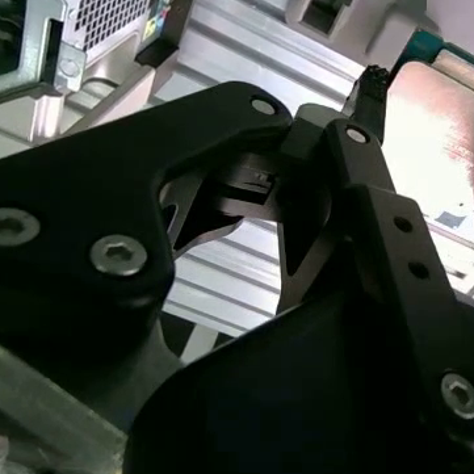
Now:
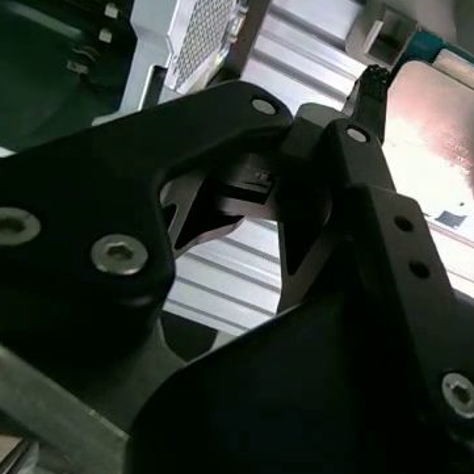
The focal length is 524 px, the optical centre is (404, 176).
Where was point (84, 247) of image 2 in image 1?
on the gripper
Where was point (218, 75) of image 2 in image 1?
[152, 46]
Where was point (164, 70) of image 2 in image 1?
[60, 24]
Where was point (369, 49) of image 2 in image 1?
[303, 16]
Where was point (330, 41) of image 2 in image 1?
[269, 11]
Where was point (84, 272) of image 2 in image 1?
on the gripper
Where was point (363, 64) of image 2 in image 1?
[304, 36]
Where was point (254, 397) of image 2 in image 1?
on the gripper
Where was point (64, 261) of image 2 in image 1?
on the gripper
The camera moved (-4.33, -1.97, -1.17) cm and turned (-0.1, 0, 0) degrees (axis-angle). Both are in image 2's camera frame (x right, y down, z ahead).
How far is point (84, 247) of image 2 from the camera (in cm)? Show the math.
Match in image 1: it moves with the camera, so can't triangulate
Depth by eye ≈ 6.1 cm
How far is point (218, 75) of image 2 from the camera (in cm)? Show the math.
Match in image 1: (152, 46)
Lens distortion: small
With the camera's turn undone = (152, 46) rotated by (0.1, 0, 0) degrees = (152, 45)
Shift in x = 152 − 218 = -66 px
Pixels from centre = 152 − 404 = -252 px
Depth = (focal length × move right − pixels from centre × move ahead) / shift = (524 × (-4.33) − (-252) × (-1.17)) / (-66) = (-2268.92 − 294.84) / (-66) = -2563.76 / (-66) = 38.8 cm
